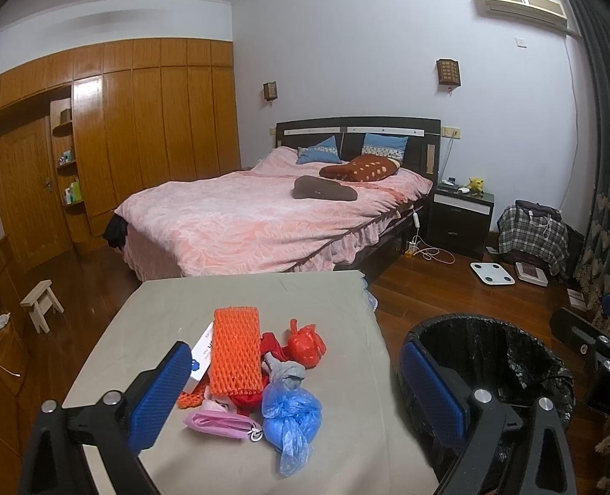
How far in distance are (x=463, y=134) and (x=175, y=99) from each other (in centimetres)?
321.7

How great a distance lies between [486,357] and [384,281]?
109.7 cm

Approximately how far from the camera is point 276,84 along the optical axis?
9.142ft

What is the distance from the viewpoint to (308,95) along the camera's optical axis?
2.58m

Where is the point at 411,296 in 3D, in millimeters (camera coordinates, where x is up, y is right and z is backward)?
(-263, 595, -1351)

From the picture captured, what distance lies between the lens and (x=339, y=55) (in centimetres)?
215.4

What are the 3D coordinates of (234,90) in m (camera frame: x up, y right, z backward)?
(2.333, -1.003, -3.235)

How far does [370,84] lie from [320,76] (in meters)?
0.61

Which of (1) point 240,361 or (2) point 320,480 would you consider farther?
(1) point 240,361

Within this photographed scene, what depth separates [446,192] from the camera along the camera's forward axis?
1.70 meters

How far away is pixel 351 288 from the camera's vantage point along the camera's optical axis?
57.3cm

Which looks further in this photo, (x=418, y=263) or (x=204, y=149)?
(x=204, y=149)

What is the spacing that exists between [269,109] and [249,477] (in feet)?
11.45

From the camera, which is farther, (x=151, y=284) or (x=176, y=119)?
(x=176, y=119)

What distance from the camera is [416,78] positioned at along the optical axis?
1.80m

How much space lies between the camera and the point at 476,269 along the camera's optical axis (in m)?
1.53

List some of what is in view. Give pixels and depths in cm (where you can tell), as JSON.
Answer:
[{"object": "pink cover", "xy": [263, 215], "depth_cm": 101.1}, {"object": "white box", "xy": [202, 355], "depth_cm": 30.7}, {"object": "orange foam net", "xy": [235, 356]}, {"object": "blue knotted bag", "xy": [290, 415], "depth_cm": 24.9}, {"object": "wooden wardrobe", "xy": [135, 126], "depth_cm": 235.6}, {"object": "pink bag", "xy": [220, 424], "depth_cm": 23.6}]

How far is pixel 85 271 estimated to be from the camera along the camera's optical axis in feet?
6.18
